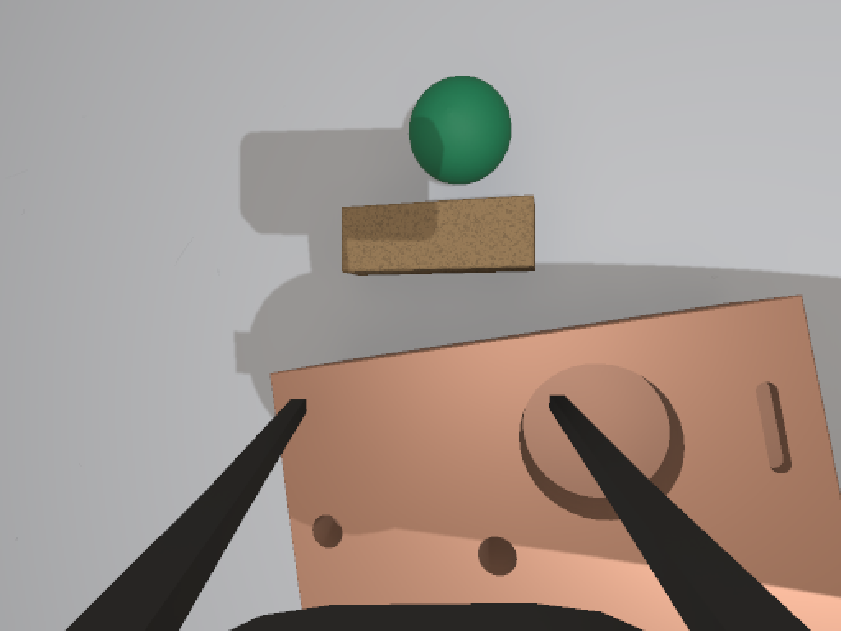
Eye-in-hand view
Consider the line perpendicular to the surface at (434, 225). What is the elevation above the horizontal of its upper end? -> about 90°
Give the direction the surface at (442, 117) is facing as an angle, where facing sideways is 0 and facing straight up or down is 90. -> about 81°
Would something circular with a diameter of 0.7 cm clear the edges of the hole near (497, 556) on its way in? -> yes
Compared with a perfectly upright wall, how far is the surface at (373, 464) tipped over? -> about 90°
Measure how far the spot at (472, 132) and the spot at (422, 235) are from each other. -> about 4.6 cm
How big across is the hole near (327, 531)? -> about 1.2 cm
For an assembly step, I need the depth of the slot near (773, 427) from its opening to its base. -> about 0.5 cm
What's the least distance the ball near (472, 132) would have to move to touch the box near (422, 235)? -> about 0.7 cm
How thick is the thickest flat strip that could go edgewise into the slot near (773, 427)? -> about 0.5 cm
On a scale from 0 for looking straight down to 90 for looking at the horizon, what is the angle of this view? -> about 16°
